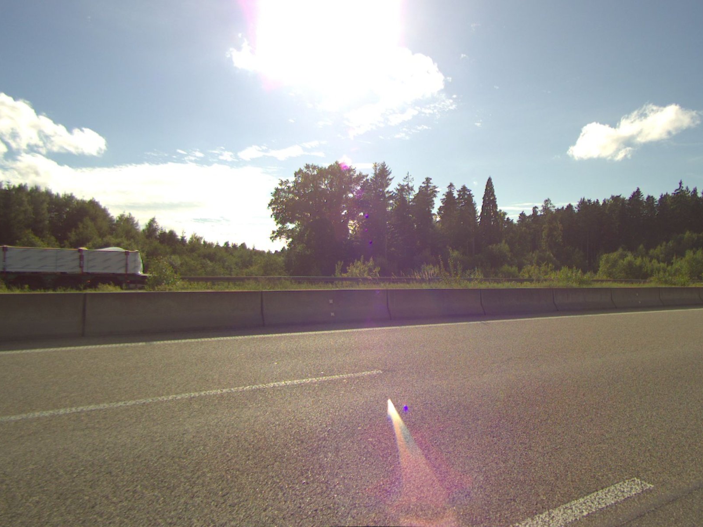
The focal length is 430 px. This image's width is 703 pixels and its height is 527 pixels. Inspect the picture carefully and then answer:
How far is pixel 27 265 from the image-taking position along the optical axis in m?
17.7

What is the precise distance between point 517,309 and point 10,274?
19145mm

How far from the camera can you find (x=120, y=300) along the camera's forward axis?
9064 mm

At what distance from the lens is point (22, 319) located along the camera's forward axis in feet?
27.2

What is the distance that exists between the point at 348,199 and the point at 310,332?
230ft

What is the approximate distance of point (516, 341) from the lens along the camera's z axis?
8293 millimetres

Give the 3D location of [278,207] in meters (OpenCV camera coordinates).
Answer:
(-12.71, -9.57, 76.89)

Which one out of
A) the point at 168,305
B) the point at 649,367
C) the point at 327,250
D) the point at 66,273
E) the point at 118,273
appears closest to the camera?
the point at 649,367

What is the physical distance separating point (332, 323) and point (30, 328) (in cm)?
588

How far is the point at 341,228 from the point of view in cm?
7688

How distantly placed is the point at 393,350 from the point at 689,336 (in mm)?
7235

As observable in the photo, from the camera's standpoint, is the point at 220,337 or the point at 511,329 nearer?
the point at 220,337

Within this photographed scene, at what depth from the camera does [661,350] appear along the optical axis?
769cm

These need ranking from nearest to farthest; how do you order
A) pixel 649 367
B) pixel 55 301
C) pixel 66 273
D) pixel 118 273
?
1. pixel 649 367
2. pixel 55 301
3. pixel 66 273
4. pixel 118 273

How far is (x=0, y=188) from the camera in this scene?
66587 mm

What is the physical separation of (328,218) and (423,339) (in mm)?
67969

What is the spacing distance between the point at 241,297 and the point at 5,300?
4.24 meters

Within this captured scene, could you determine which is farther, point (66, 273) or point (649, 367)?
point (66, 273)

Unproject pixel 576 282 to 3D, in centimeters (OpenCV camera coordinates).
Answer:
(943, 75, 1763)

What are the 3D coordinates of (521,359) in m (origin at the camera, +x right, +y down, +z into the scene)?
(2.69, 1.47, 6.70)

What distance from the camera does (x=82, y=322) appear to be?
340 inches

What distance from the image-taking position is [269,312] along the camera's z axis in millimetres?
10393

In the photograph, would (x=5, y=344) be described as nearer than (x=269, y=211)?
Yes
